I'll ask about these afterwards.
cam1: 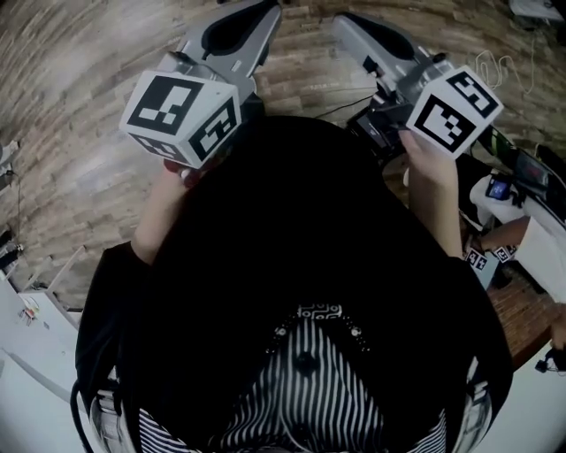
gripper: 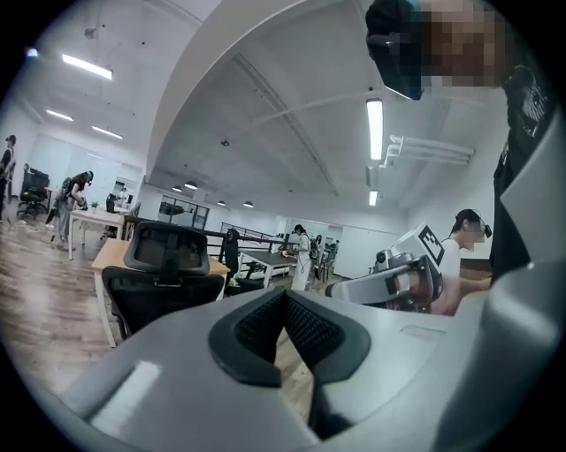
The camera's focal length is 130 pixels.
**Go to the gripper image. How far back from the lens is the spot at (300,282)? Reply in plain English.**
Seen from the camera, the spot at (300,282) lies at a depth of 8.7 feet.

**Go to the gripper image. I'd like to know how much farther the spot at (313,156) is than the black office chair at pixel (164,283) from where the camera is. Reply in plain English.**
The distance from the camera to the spot at (313,156) exceeds that to the black office chair at pixel (164,283) by 9.3 feet.

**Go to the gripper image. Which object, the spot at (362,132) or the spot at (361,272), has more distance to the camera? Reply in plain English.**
Out of the spot at (362,132) and the spot at (361,272), the one further from the camera is the spot at (361,272).

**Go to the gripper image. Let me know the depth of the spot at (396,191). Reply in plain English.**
Relative to the camera, the spot at (396,191) sits at a depth of 11.1 feet.

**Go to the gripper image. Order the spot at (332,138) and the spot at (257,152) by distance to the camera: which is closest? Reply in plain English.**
In the depth comparison of the spot at (332,138) and the spot at (257,152), the closer one is the spot at (332,138).

